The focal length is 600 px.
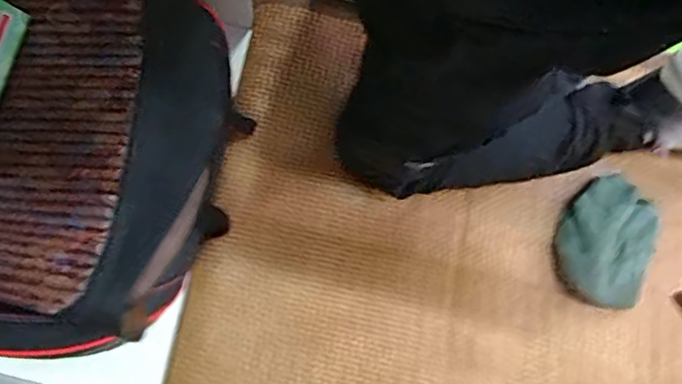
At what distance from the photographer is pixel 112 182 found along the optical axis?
69.1 centimetres

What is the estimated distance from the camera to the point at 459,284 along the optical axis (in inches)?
35.25

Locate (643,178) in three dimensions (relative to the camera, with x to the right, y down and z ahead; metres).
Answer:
(0.447, -0.024, 0.950)

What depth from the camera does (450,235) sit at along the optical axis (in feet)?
2.96

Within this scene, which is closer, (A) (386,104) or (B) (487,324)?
(A) (386,104)

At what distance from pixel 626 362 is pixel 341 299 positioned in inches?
15.62

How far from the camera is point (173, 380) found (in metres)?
0.81

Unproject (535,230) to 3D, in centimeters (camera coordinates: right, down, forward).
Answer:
(27.6, 5.1, 90.9)

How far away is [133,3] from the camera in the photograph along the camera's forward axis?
2.309 feet

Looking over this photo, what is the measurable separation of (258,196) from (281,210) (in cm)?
4.0

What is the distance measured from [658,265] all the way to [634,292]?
57mm

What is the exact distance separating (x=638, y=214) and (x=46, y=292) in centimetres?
77.8

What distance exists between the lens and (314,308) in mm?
872

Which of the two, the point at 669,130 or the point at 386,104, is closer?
the point at 386,104

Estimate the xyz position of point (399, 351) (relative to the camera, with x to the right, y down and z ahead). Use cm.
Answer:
(7.7, 21.9, 87.6)

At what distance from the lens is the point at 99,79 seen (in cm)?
71.8

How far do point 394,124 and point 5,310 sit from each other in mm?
468

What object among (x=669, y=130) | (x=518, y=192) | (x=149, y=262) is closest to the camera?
(x=149, y=262)

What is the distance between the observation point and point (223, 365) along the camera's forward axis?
0.83m

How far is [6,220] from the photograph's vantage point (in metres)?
0.67

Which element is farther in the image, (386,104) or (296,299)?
(296,299)

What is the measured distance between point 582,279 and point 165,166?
0.59 meters

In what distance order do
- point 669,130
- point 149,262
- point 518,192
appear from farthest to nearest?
1. point 518,192
2. point 669,130
3. point 149,262
